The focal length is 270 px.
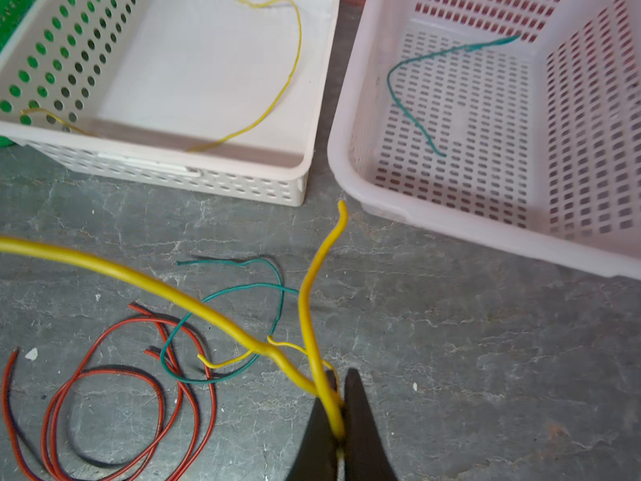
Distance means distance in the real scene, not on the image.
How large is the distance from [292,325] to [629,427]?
0.319 m

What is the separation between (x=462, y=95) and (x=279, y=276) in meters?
0.302

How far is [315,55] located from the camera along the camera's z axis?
0.336m

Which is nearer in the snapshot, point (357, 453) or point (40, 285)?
point (357, 453)

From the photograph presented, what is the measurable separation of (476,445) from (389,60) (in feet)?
1.267

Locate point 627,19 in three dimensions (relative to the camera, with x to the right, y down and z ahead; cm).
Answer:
(30.7, -20.5, 24.5)

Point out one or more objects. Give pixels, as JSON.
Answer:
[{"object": "blue-green cable", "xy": [398, 103]}, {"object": "yellow cable", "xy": [290, 75]}]

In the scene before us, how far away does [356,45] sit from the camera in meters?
0.207

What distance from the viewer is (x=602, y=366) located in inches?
9.68

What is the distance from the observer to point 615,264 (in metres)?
0.165

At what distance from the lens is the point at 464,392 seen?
238 mm

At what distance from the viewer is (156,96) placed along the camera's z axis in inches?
12.32

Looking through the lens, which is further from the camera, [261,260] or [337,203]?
[337,203]

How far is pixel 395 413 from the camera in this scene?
0.233m

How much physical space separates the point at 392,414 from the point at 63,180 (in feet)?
1.246

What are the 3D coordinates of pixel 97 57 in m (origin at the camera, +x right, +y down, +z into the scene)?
(-0.234, -0.181, 0.296)

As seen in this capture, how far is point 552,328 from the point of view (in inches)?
10.04

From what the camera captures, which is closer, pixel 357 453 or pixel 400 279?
pixel 357 453
